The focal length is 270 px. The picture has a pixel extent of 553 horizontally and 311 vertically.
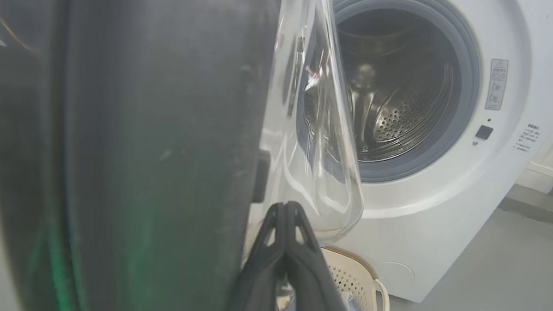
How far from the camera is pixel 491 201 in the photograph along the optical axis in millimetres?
468

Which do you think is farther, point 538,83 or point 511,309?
point 511,309

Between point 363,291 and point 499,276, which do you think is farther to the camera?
point 499,276

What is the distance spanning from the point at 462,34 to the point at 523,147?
220 millimetres

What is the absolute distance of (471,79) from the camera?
409mm

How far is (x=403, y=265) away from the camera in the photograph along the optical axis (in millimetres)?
574

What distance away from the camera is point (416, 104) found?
18.32 inches

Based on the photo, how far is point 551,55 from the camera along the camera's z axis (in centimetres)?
35.8

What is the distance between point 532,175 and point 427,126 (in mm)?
1330

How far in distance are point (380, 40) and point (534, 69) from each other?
0.763 feet

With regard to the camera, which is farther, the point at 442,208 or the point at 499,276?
the point at 499,276

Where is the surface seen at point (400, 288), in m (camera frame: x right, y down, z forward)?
(0.295, 0.319, 0.606)

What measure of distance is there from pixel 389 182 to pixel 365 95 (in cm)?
18.1

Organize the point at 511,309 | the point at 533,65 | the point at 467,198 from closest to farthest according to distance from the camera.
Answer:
the point at 533,65 → the point at 467,198 → the point at 511,309

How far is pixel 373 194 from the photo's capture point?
53.7 centimetres

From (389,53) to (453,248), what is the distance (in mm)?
419

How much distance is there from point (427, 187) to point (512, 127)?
0.564ft

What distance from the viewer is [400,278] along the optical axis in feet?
1.945

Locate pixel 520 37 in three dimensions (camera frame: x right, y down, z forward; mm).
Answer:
(360, -176, 366)

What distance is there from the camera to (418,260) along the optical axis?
0.559 m

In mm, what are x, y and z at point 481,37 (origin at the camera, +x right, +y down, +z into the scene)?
(312, -180, 384)

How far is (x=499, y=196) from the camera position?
461 mm

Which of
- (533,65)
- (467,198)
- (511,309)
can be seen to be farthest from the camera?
(511,309)
